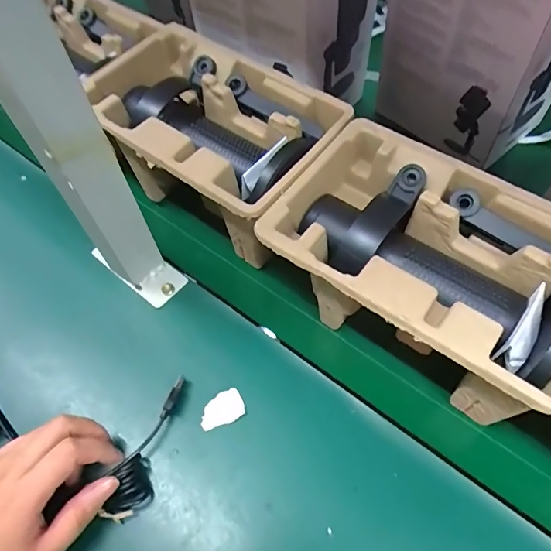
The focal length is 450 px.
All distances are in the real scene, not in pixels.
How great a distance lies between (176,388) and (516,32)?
0.395 meters

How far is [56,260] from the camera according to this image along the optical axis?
1.520ft

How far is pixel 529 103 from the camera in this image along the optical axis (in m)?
0.441

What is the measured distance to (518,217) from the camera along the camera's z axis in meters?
0.341

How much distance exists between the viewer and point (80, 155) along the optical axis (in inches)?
11.70

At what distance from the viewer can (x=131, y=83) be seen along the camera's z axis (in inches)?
17.69

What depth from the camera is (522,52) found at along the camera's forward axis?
14.59 inches

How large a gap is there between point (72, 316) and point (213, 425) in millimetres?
182

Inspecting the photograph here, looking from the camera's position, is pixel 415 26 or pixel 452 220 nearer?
pixel 452 220

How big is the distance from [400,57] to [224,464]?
1.367 ft

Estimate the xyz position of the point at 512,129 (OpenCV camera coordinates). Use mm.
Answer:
(241, -149, 460)

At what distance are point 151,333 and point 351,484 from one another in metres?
0.213

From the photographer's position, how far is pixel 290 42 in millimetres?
426

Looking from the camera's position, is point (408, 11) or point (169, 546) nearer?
point (169, 546)

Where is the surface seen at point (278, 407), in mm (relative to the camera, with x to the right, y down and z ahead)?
(2, 104, 356)

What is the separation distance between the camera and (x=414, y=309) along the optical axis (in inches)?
11.45

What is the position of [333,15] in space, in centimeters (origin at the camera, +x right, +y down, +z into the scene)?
(5.3, -24.1, 41.8)

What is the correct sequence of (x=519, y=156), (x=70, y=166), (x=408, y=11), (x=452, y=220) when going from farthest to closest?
(x=519, y=156) → (x=408, y=11) → (x=452, y=220) → (x=70, y=166)

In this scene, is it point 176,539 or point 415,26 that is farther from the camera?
point 415,26

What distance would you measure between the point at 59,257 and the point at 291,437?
0.299 m

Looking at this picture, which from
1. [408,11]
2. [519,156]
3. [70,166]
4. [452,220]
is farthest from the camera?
[519,156]

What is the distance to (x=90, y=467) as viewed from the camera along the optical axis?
317 mm

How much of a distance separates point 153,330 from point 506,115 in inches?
15.17
